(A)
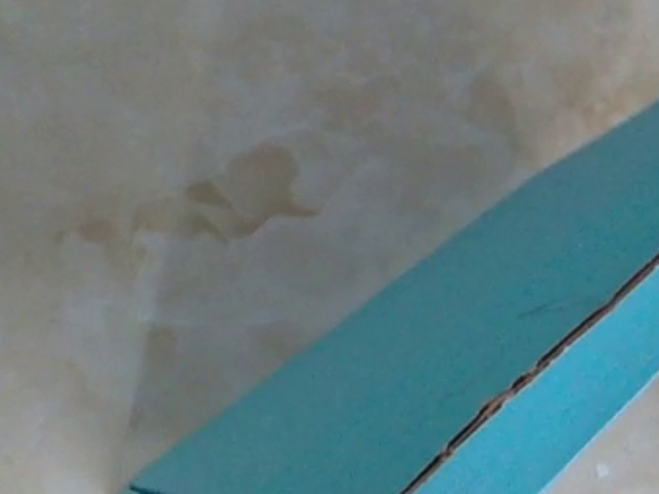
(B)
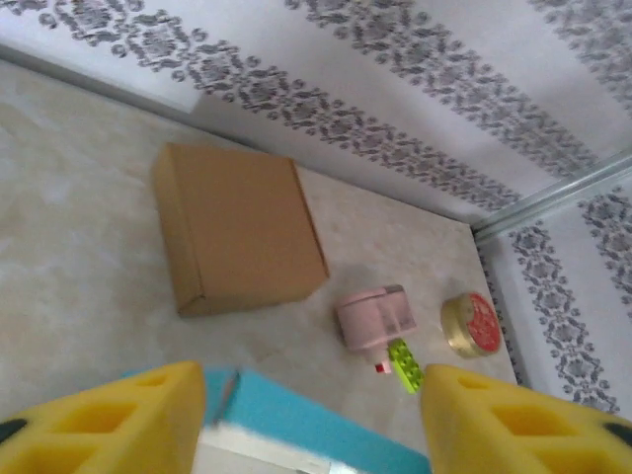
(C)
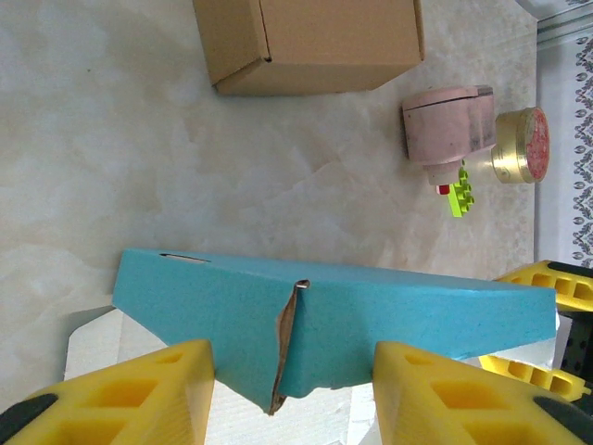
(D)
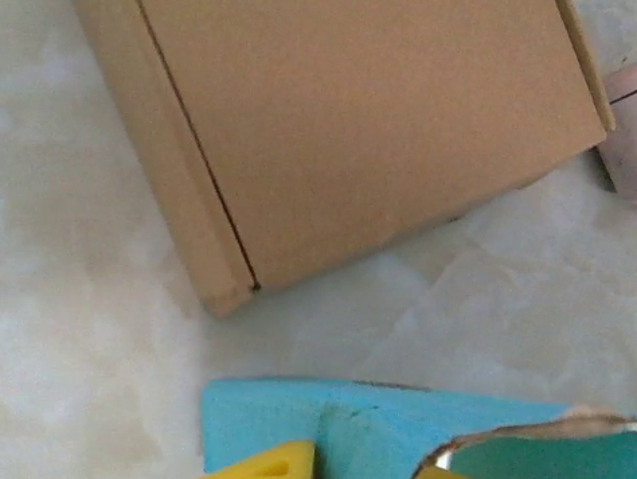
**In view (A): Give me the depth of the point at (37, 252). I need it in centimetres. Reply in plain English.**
Seen from the camera, the point at (37, 252) lies at a depth of 22 cm.

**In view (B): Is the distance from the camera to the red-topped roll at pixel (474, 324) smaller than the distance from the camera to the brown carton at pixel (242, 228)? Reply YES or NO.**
NO

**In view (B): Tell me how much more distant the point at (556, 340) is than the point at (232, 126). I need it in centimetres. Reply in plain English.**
How much farther the point at (556, 340) is than the point at (232, 126) from the camera: 19 cm.

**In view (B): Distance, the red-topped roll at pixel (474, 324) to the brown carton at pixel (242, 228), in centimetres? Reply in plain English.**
The vector from the red-topped roll at pixel (474, 324) to the brown carton at pixel (242, 228) has a length of 39 cm.

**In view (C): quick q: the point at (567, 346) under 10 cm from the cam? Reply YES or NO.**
NO

